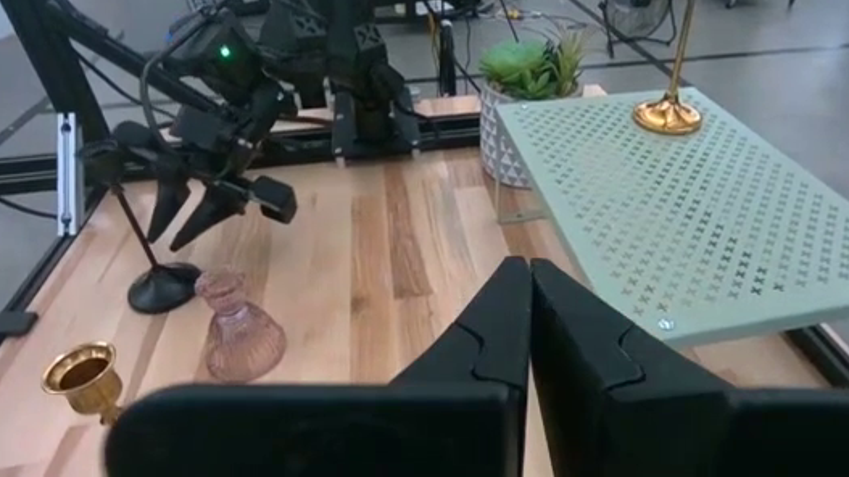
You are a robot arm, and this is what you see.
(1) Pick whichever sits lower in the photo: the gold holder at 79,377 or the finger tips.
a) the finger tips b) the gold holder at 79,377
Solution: b) the gold holder at 79,377
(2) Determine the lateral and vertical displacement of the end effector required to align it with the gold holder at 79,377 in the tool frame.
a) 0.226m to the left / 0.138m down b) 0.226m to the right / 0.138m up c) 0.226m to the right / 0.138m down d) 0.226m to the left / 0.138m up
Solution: a) 0.226m to the left / 0.138m down
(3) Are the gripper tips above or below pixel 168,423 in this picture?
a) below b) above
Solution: b) above
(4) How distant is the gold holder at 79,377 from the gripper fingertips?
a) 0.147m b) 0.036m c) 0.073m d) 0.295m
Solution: d) 0.295m
